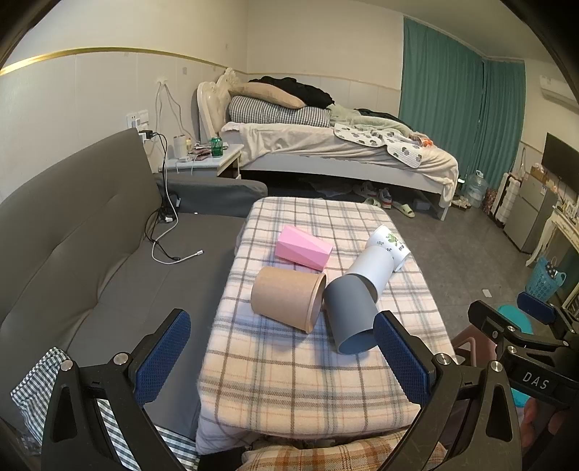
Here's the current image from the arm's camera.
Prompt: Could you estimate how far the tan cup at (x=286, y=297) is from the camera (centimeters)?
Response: 28.0

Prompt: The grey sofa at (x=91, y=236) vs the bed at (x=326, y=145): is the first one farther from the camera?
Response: No

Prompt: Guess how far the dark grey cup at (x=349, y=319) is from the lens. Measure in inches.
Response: 10.3

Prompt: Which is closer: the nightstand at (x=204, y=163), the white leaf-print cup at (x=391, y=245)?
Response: white leaf-print cup

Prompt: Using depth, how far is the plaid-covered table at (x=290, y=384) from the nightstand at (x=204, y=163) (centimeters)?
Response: 111.9

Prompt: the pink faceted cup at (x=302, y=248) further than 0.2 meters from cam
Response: Yes

